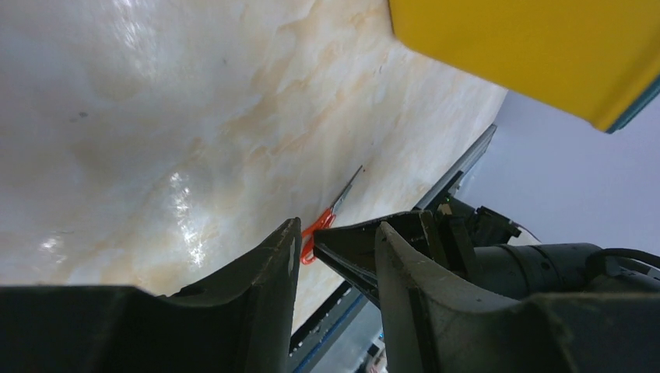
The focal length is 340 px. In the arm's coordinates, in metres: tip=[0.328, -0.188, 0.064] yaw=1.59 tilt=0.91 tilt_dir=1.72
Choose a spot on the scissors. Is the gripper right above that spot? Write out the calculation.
Scissors: pixel (324, 221)
Where the gripper would land: (256, 180)
Gap right in the image ≈ 0.055 m
Gap up in the image ≈ -0.086 m
Image right, in the arm's axes = (cos(yaw), sin(yaw)) = (cos(1.59), sin(1.59)) = (-0.019, 1.000)
Image up, in the arm's axes = (-sin(yaw), cos(yaw)) = (-1.000, -0.019)
Move = gap right × image right + gap up × image up = 0.055 × (-0.019, 1.000) + (-0.086) × (-1.000, -0.019) = (0.085, 0.057) m
Goal = tip + move = (0.328, -0.188) + (0.085, 0.057) = (0.413, -0.131) m
Distance to move = √(0.085² + 0.057²) = 0.102 m
Lined up (within 0.02 m)? 0.102 ≥ 0.02, so no
